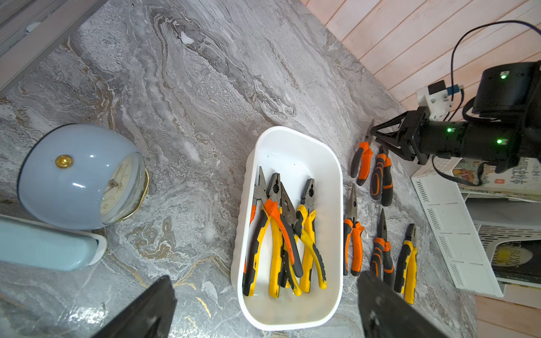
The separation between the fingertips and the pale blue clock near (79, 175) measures 6 in.
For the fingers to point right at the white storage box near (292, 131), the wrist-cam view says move up.
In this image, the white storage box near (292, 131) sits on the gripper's right.
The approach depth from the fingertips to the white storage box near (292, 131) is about 9 in.
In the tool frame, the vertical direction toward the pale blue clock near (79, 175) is up.
